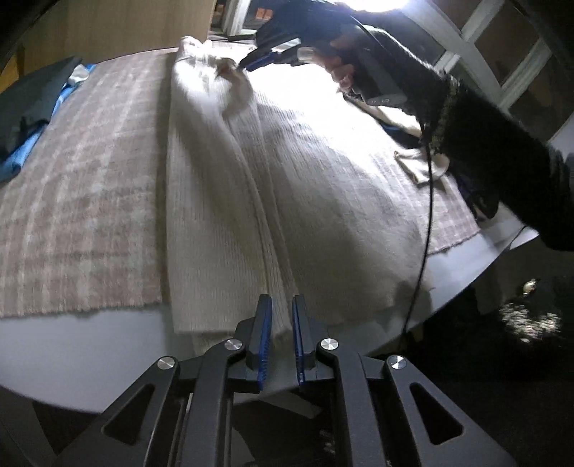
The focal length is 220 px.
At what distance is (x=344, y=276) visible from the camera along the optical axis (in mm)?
181

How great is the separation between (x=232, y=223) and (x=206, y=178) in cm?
4.2

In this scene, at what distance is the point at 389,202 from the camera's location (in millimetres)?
242

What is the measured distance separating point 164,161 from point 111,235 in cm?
8.8

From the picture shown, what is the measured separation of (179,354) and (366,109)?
463mm

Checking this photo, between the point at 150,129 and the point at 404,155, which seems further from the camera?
the point at 404,155

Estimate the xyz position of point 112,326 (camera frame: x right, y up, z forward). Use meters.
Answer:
(-0.125, -0.062, 0.116)

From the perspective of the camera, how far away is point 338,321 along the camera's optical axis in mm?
163

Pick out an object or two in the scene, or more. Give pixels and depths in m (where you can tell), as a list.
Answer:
- dark fuzzy sleeve (502, 162)
- cream ribbed knitted sweater (305, 201): 0.192 m

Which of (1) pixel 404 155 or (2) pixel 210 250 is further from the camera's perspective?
(1) pixel 404 155

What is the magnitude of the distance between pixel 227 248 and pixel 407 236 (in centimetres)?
20.0

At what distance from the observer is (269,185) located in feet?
0.597

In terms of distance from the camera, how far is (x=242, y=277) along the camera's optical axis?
14.2 centimetres

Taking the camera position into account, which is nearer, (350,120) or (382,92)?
(382,92)

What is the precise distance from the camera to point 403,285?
7.90 inches

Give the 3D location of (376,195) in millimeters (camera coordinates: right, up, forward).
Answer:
(109, 55, 239)

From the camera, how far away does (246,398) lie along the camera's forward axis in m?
0.125

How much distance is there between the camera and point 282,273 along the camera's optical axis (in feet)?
0.517
